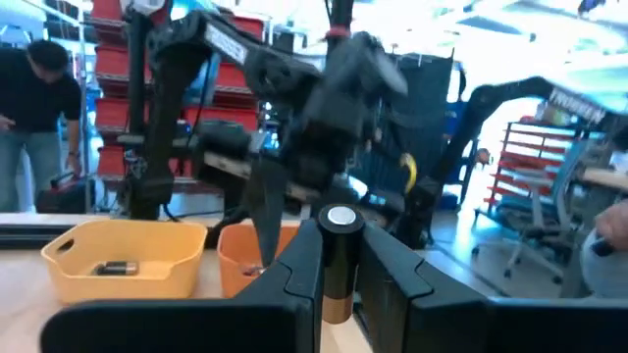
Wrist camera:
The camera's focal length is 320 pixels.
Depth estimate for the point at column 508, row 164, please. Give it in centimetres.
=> 346.4 cm
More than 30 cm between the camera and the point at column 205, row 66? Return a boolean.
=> true
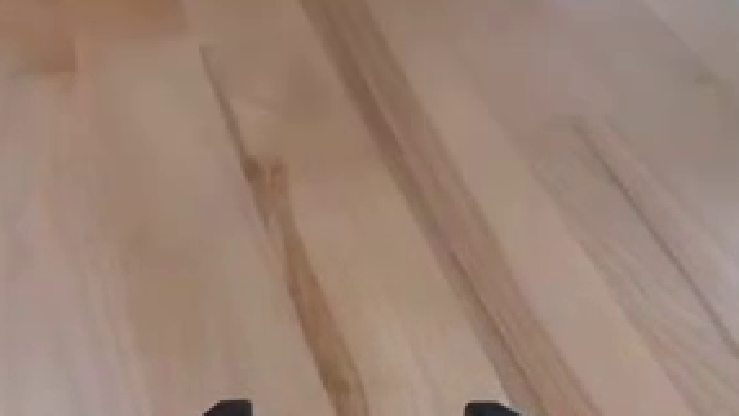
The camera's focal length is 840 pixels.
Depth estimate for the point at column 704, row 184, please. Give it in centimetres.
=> 29.7 cm
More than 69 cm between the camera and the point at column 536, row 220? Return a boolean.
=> false
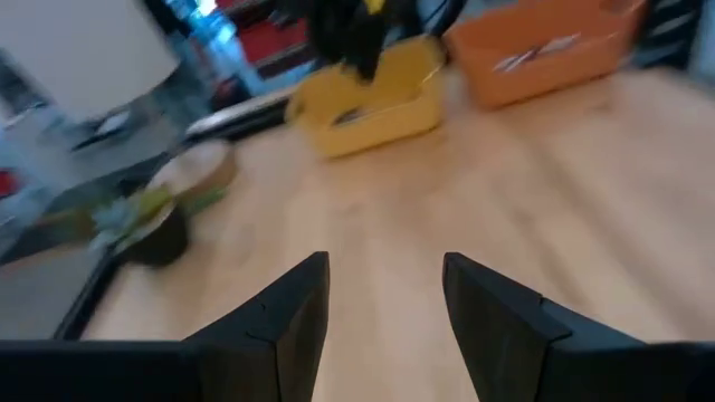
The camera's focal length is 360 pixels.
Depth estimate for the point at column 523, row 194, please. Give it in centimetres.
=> 34.6 cm
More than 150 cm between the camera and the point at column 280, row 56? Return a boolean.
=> true
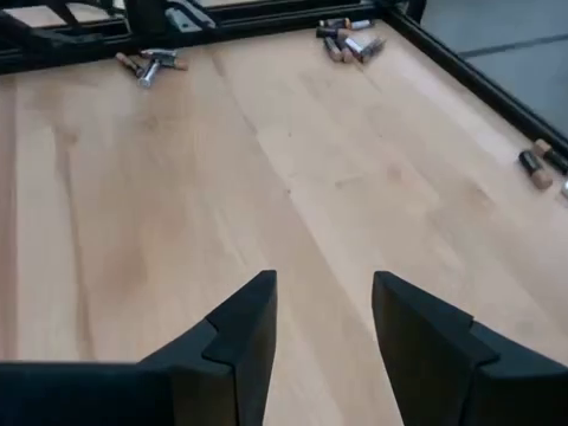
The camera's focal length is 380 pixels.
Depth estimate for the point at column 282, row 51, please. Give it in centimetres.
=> 54.6 cm
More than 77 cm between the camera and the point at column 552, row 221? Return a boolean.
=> false
